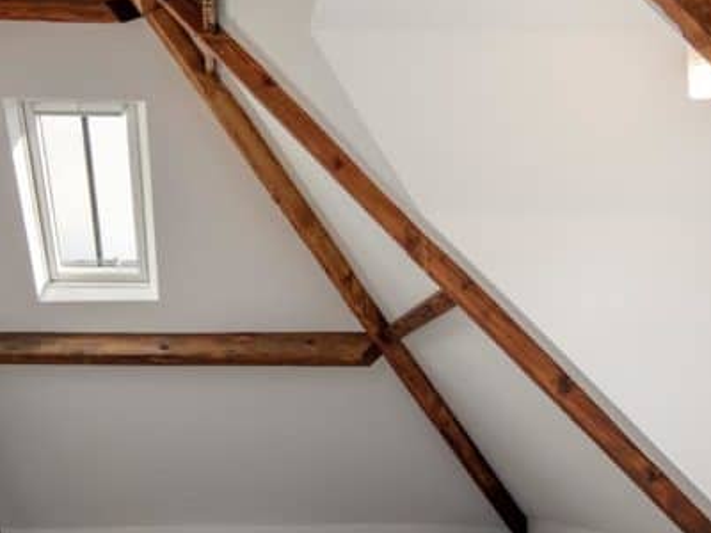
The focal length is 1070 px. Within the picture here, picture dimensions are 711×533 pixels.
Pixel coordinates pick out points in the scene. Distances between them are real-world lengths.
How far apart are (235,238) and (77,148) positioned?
938 millimetres

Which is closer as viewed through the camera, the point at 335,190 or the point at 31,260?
the point at 335,190

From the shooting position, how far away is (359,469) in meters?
6.16

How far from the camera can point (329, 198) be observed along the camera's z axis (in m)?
4.39

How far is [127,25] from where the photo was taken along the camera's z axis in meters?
4.39

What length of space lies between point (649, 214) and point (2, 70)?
8.82 ft

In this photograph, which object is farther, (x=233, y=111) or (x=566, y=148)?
(x=233, y=111)

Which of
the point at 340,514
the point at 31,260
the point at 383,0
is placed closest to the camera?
the point at 383,0

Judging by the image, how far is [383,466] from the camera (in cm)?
615

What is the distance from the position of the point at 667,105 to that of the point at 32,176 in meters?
3.09

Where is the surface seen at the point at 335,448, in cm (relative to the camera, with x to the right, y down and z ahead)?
(-13, 103, 603)

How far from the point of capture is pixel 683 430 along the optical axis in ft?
12.4

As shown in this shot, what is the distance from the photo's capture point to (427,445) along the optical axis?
19.9 feet

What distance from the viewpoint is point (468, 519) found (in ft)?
21.4

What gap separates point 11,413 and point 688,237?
12.2ft

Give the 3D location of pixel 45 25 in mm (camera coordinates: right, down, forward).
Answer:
(-1297, -1006, 4346)

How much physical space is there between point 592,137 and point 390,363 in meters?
2.48

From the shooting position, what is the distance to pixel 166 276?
5.27 m

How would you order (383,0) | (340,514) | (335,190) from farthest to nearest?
(340,514) → (335,190) → (383,0)

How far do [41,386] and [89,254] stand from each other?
75cm

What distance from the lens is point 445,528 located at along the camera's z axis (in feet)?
21.5

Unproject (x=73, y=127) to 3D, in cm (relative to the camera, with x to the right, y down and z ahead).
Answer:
(-140, -69, 517)

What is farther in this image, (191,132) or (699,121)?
(191,132)
